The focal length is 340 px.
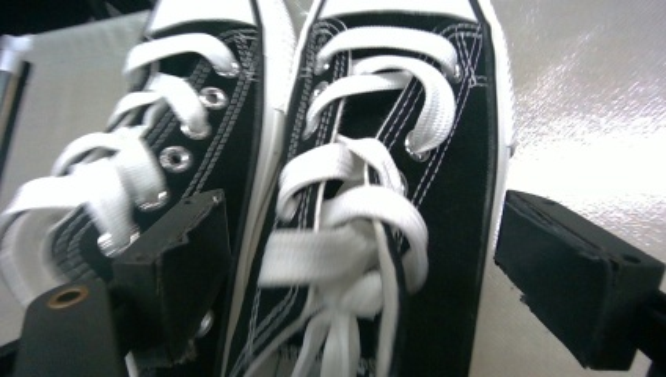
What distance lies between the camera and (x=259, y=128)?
125 millimetres

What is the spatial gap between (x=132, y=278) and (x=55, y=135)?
231 millimetres

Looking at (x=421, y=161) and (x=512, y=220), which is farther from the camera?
(x=421, y=161)

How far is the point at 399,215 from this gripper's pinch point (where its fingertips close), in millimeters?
17

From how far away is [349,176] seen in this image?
4.22 inches

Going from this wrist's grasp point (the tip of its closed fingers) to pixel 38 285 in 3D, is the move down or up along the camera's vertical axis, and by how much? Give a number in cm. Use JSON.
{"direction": "down", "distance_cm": 2.0}

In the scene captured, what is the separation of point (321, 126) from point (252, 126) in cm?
2.8

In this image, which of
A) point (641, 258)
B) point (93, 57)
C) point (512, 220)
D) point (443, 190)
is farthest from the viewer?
point (93, 57)

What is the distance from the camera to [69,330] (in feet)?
0.174

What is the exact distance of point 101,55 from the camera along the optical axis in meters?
0.229

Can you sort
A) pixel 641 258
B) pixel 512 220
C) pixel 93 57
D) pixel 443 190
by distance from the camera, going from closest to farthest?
pixel 641 258, pixel 512 220, pixel 443 190, pixel 93 57

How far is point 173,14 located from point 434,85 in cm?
11.3

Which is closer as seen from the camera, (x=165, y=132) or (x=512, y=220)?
(x=512, y=220)

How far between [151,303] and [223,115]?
0.079 m

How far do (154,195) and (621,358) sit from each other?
12.2cm

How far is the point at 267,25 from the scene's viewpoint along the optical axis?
0.452ft

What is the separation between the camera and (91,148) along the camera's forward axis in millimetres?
110

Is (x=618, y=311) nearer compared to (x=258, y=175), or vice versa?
(x=618, y=311)

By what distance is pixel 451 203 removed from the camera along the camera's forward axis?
10.8 centimetres

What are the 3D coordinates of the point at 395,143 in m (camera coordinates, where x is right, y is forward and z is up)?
(0.020, 0.110, 0.015)

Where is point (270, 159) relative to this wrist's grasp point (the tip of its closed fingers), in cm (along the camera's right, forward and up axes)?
(-3.1, 1.1, 1.9)

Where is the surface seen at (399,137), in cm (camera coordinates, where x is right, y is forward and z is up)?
(2.2, 11.0, 1.7)

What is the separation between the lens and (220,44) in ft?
0.432

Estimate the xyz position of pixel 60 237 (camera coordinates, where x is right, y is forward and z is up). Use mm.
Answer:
(-74, 93, -13)

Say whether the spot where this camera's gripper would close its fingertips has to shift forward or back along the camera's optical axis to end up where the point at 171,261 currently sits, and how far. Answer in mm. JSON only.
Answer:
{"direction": "back", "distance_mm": 46}

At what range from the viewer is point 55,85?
0.237 meters

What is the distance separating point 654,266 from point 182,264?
0.088 metres
